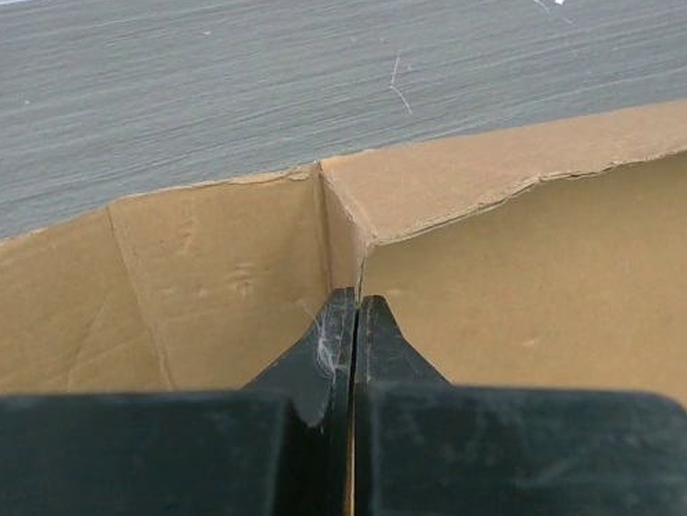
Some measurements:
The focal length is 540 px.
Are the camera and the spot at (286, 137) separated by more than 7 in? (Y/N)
Y

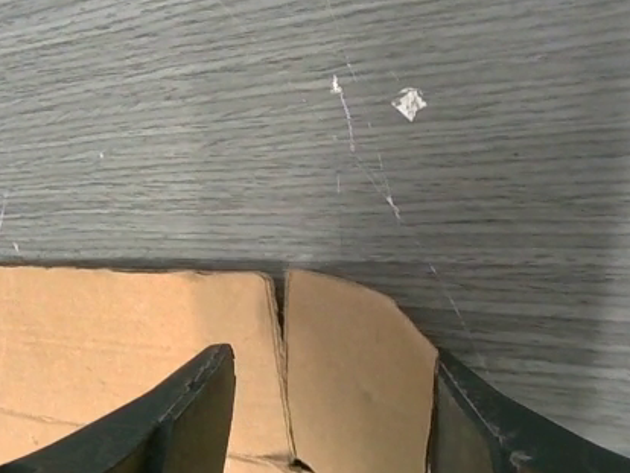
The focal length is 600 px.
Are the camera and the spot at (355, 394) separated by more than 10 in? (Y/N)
N

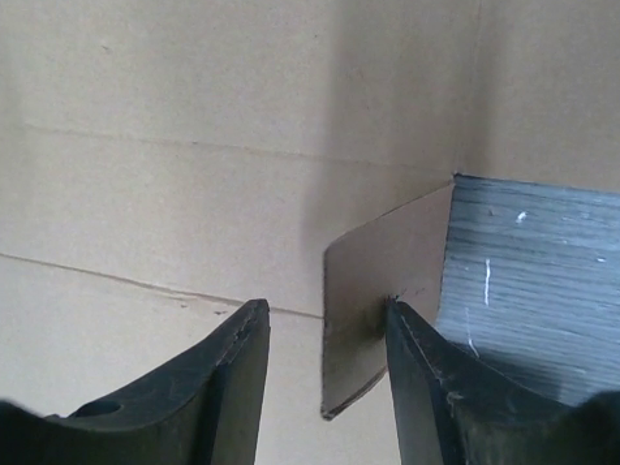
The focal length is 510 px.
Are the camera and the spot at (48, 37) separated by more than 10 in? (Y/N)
N

